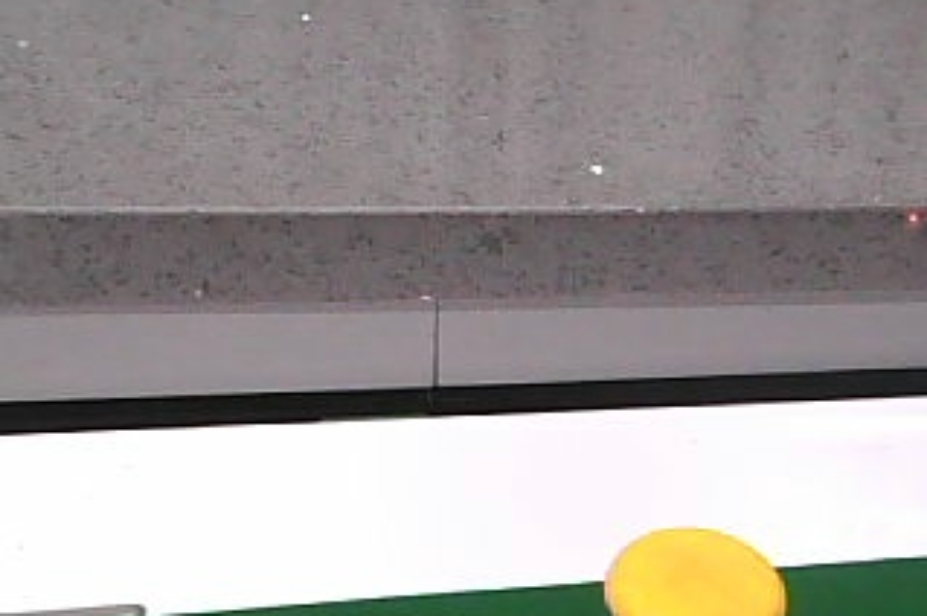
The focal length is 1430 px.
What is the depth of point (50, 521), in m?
0.514
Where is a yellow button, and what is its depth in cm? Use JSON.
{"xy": [695, 594], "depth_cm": 31.4}
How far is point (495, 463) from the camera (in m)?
0.565
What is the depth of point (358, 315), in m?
0.559
